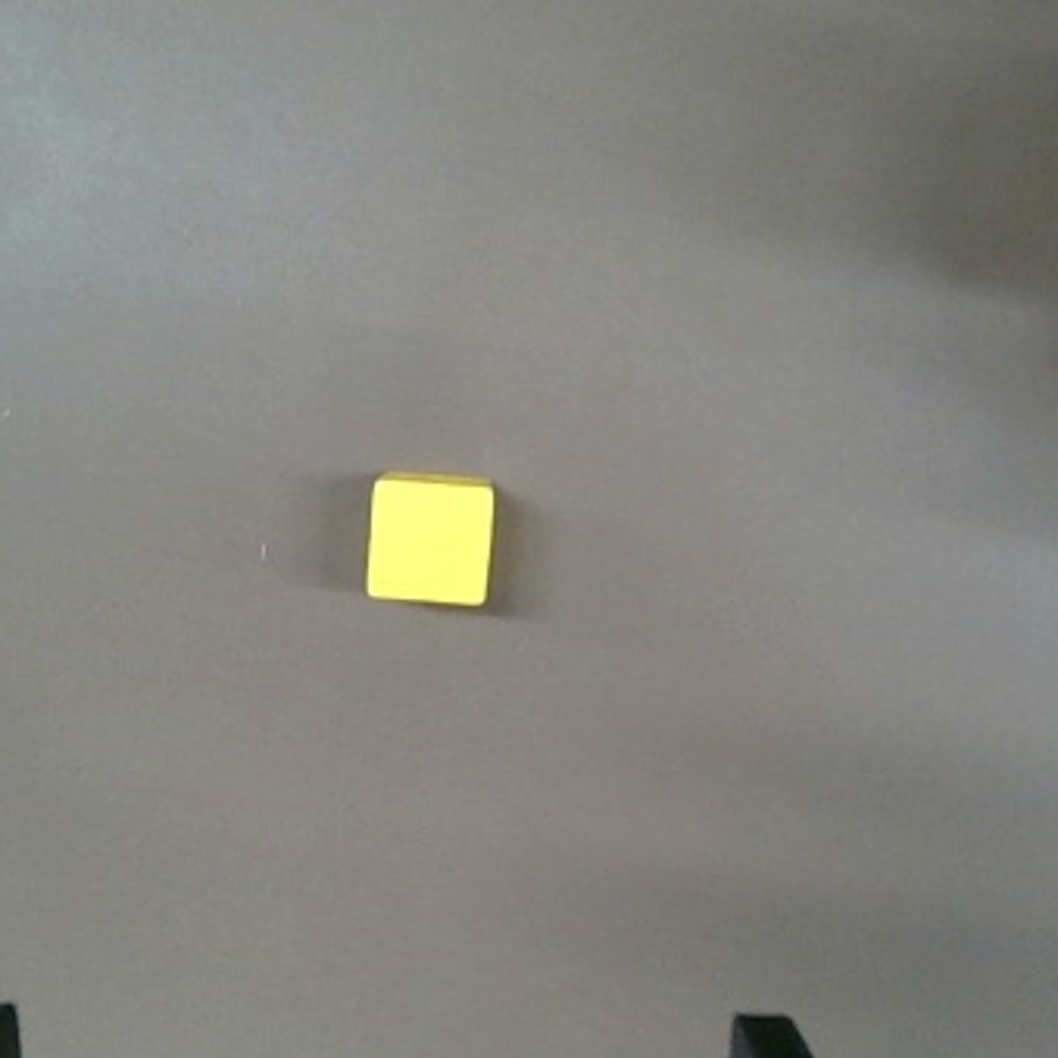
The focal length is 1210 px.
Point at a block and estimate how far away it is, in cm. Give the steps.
Position in the image: (432, 541)
Endpoints: (426, 605), (436, 474)
Span in pixels = √((436 - 426)² + (605 - 474)²) = 131 px
Actual span ≈ 5.4 cm
Distance = focal length · actual span / span in pixels = 1210 · 5.4 / 131 = 49.9 cm
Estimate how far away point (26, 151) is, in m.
0.52
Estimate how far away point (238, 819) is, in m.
0.57
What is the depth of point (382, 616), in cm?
55.5
